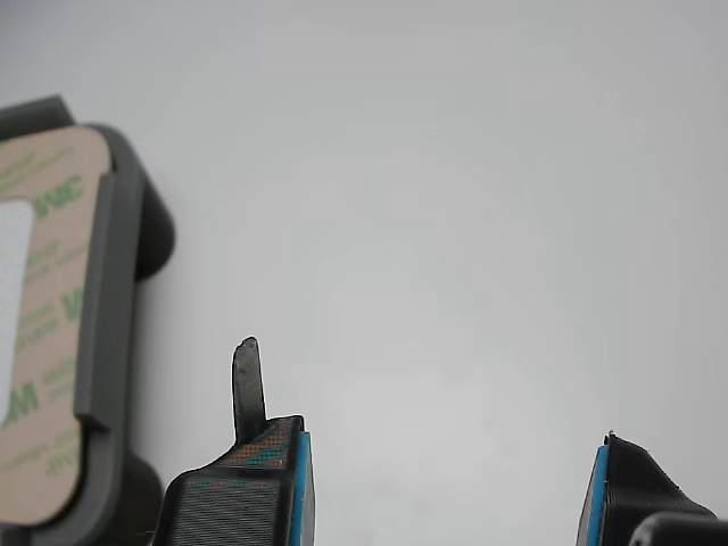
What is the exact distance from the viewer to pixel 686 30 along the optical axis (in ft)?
1.267

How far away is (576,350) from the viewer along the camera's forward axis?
31.4cm

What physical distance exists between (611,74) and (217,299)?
0.226m

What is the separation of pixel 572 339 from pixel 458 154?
0.104 m

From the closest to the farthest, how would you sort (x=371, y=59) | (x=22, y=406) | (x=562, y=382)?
1. (x=22, y=406)
2. (x=562, y=382)
3. (x=371, y=59)

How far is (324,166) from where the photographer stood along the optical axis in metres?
0.364

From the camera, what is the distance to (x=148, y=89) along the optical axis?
0.400 metres

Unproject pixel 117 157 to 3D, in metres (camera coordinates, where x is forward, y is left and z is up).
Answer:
(0.288, 0.101, 0.052)

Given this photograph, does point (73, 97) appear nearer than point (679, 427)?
No

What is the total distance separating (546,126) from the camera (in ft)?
1.190

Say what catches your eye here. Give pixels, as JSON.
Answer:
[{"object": "film", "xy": [51, 284]}]

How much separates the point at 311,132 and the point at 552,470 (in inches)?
7.68

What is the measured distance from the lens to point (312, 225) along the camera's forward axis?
350 millimetres

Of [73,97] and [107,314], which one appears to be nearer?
[107,314]

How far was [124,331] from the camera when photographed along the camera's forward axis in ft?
0.865

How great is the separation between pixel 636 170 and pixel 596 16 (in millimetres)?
104

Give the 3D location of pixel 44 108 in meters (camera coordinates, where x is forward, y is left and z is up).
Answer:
(0.296, 0.141, 0.077)

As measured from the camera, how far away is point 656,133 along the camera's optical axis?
357 mm
